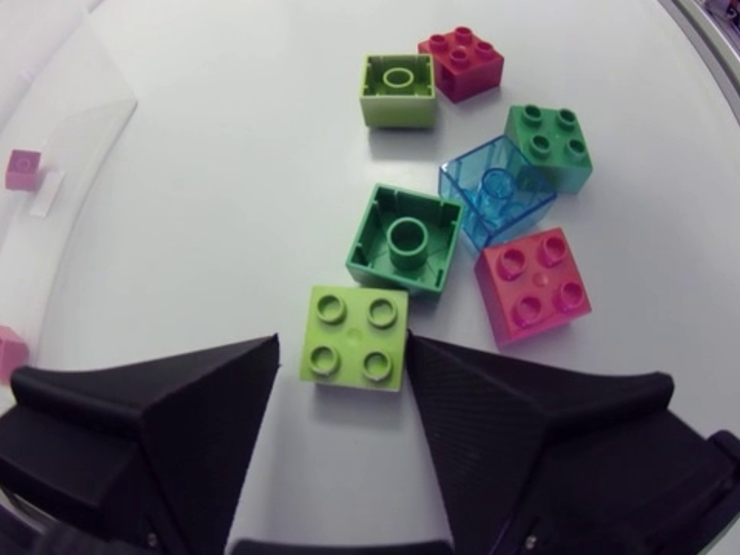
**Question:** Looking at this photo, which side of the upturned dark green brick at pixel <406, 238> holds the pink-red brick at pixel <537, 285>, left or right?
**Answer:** Right.

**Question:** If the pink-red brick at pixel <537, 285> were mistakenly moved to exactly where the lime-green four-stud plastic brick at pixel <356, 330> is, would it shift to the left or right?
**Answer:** Left.

